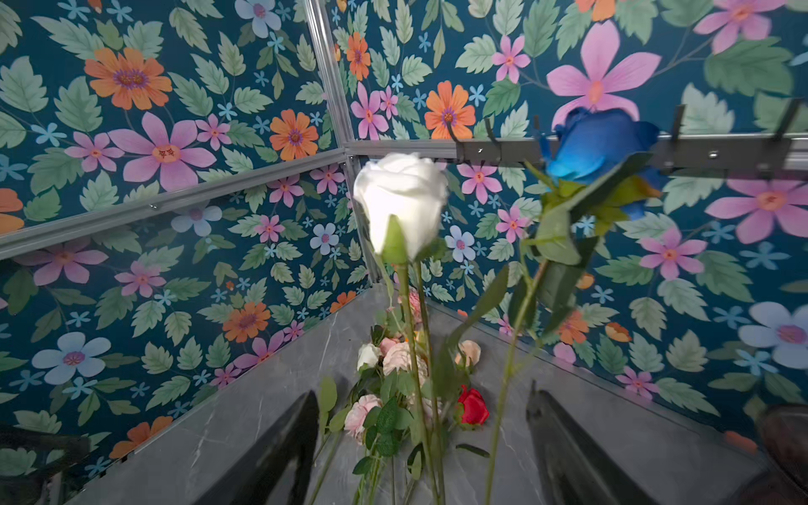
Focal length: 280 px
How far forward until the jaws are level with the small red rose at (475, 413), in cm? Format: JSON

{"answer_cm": 23.7}

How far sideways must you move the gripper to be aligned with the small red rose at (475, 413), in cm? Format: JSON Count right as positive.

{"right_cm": 9.1}

